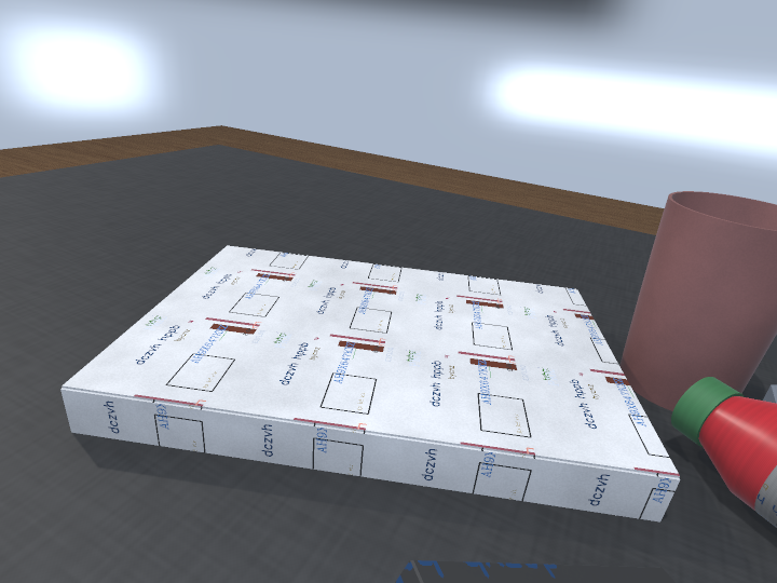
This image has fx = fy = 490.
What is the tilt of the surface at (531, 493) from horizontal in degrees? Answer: 90
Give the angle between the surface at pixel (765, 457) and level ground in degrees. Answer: 64
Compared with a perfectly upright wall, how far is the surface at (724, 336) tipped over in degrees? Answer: 3
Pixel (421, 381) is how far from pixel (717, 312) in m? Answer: 0.14
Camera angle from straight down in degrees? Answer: 64
